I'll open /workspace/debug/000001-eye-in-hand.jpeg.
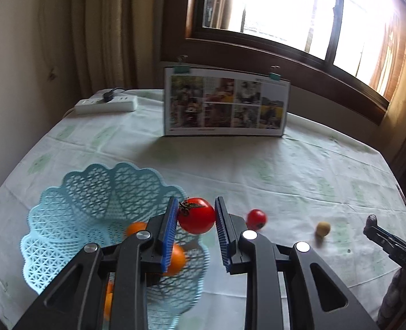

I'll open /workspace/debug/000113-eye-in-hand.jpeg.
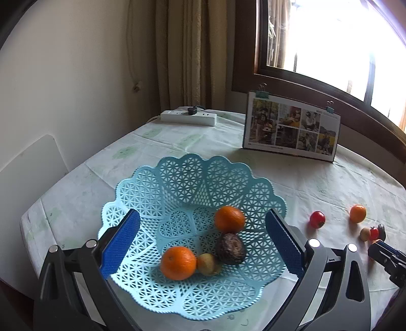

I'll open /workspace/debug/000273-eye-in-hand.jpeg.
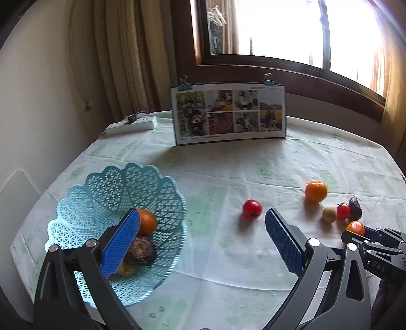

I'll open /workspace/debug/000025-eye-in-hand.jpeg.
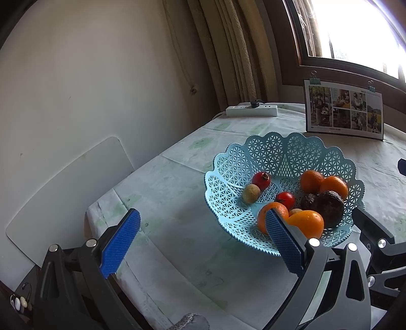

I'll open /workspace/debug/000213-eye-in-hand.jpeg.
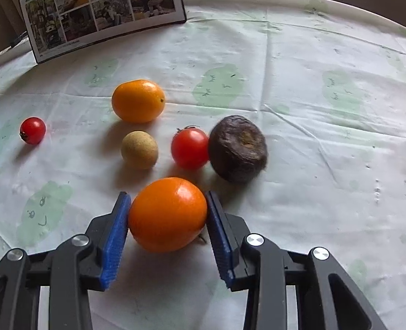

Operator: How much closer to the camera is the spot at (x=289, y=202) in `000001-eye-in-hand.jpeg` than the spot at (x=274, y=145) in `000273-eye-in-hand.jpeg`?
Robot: 8.0 centimeters
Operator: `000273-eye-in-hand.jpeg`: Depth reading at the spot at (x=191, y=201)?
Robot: 23.9 centimeters
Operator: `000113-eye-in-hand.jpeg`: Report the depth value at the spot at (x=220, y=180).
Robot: 23.8 centimeters
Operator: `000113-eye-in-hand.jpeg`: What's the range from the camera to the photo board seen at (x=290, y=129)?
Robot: 33.7 centimeters
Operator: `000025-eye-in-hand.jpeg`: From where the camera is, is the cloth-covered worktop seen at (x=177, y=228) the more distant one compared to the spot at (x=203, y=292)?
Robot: yes
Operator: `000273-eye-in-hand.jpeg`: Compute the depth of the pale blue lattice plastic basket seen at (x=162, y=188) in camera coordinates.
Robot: 21.0 centimeters
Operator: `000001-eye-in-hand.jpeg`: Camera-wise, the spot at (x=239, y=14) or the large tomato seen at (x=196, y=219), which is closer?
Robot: the large tomato seen at (x=196, y=219)
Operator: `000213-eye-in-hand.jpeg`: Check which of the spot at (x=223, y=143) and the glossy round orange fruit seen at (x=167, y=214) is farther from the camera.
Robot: the spot at (x=223, y=143)
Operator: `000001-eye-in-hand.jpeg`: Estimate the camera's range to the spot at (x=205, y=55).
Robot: 65.3 centimeters
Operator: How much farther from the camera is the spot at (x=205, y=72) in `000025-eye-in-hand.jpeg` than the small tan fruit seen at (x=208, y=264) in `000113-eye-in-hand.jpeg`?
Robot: 65.2 centimeters
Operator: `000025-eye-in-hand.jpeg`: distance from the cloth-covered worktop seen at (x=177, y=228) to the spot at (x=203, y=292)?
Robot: 10.0 centimeters
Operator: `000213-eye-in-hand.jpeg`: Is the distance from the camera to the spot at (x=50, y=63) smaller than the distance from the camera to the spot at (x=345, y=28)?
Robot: no
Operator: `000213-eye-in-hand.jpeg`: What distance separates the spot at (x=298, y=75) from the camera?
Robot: 19.5 centimeters
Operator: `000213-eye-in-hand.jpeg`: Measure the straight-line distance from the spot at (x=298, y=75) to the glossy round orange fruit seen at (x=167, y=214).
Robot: 18.2 centimeters
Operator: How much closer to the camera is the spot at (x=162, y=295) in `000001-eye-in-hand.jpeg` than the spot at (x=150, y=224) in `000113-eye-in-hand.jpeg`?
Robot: 5.6 centimeters
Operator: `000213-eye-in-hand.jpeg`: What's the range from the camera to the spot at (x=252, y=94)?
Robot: 18.6 centimeters
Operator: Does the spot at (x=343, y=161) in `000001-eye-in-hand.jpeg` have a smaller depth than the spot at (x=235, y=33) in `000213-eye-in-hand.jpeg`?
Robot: no
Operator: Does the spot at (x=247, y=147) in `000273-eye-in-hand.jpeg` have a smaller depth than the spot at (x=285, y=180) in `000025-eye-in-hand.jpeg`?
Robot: no
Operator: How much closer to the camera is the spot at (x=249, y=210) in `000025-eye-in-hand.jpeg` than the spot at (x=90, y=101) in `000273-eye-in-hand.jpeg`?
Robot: 41.5 centimeters
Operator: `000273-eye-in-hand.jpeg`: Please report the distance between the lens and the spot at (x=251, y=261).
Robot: 15.6 centimeters
